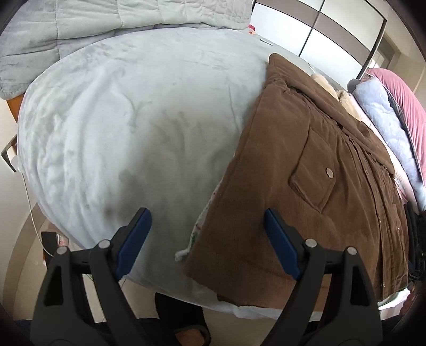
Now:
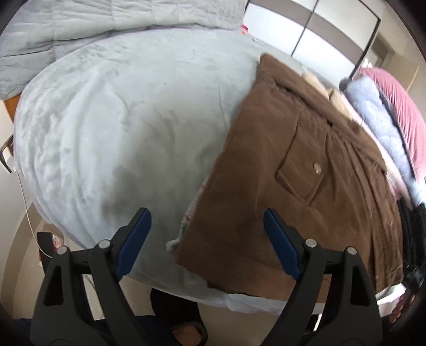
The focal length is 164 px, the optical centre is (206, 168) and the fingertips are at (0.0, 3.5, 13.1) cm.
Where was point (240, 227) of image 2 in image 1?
[251, 236]
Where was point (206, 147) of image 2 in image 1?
[217, 150]
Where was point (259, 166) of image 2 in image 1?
[272, 171]
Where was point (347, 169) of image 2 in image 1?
[358, 173]
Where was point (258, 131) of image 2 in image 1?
[271, 135]
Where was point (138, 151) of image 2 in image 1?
[146, 155]
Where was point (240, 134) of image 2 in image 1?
[253, 138]
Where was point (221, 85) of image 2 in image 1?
[231, 86]
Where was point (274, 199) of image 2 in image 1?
[287, 206]
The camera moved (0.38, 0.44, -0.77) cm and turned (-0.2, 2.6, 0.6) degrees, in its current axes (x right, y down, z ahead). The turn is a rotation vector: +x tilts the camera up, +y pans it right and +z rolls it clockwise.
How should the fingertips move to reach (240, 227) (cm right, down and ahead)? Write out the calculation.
Same point in image 1: (251, 236)
Lens distortion: small
With the camera's turn undone = (251, 236) rotated by (0.2, -2.6, -0.6) degrees = (244, 234)
Disparity in y = 234 - 227 = 7 px, too small to triangulate
Depth ~ 11.2 cm
Right of the camera ~ 2.5 cm
Down from the camera ~ 4.3 cm
From the fingertips = (right, down, depth) - fingertips = (2.5, 4.3, 11.2) - (0.0, 3.5, 13.1) = (2.5, 0.8, -1.9) cm
Would closing now pinch that exact spot? maybe
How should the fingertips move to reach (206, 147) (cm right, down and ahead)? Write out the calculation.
Same point in image 1: (217, 150)
Lens distortion: small
With the camera's turn undone = (217, 150) rotated by (0.2, -2.6, -0.6) degrees = (209, 149)
Disparity in x = 209 - 206 = 3 px, too small to triangulate
Depth ~ 17.8 cm
Right of the camera = (x - centre x) * depth / focal length = (206 - 206) * 17.8 / 164 = 0.0 cm
Down from the camera = (y - centre y) * depth / focal length = (147 - 168) * 17.8 / 164 = -2.3 cm
From the fingertips = (right, down, depth) - fingertips = (0.0, -2.3, 17.8) - (0.0, 3.5, 13.1) = (0.0, -5.8, 4.7) cm
Would closing now pinch that exact spot? no
